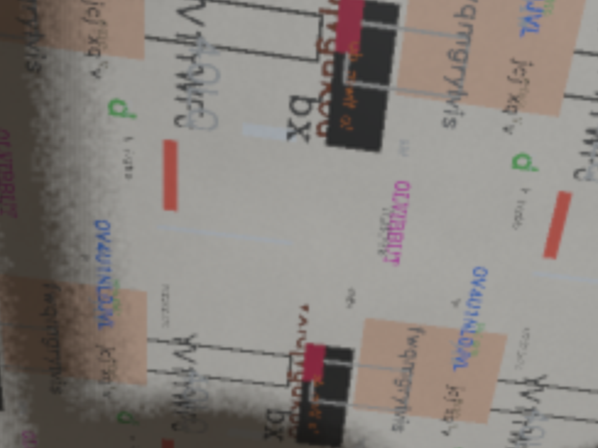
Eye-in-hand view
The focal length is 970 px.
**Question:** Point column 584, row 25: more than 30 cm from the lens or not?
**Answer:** no

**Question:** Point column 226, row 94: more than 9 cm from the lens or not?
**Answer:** yes

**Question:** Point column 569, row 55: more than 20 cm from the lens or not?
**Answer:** no

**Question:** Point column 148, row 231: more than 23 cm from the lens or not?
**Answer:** no

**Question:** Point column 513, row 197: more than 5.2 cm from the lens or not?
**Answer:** yes

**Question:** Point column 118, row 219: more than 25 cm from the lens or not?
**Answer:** no

